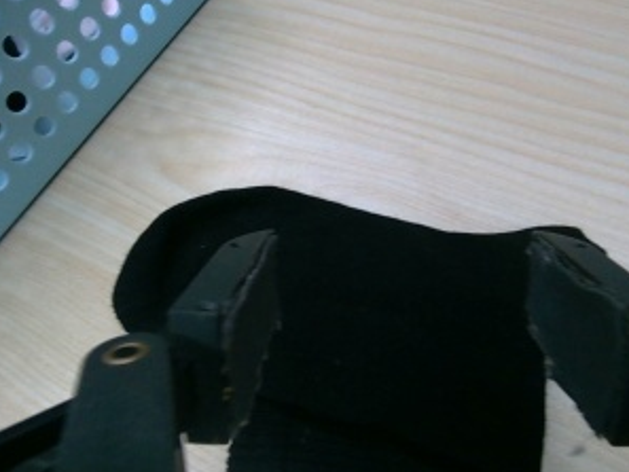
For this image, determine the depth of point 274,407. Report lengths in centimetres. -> 15.9
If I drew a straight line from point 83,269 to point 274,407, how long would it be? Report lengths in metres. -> 0.103
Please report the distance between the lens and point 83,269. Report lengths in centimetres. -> 20.3
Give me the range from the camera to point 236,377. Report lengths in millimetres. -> 73
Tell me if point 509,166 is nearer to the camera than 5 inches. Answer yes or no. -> No
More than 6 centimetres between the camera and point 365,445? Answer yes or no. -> Yes
